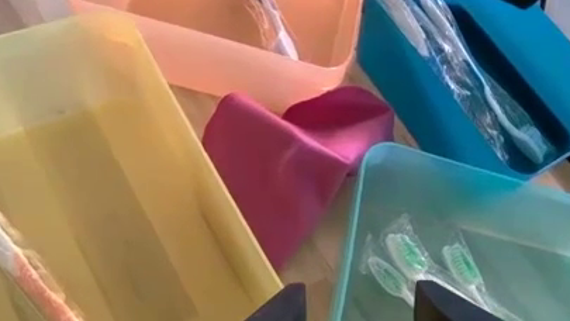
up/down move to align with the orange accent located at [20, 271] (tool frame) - down 62 mm
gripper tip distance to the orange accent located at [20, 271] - 234 mm
